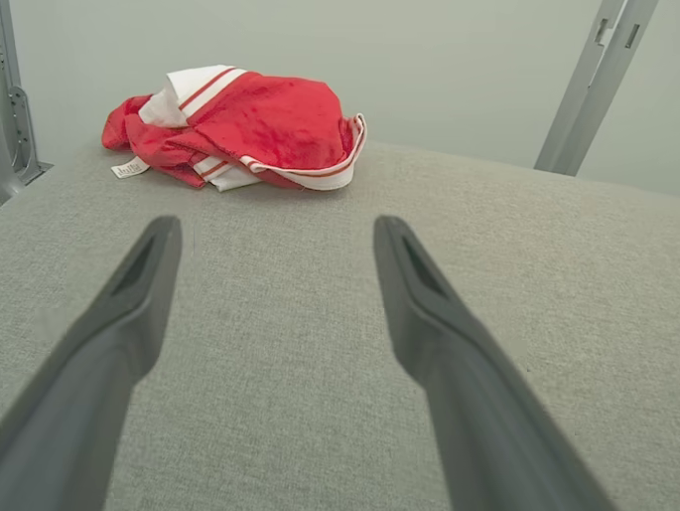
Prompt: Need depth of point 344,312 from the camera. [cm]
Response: approx. 31.2 cm

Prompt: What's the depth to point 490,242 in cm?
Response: approx. 40.2 cm

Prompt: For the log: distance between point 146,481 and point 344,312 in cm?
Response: approx. 14.7 cm

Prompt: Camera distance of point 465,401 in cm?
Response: approx. 7.3 cm

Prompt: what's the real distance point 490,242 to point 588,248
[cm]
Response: approx. 8.2 cm

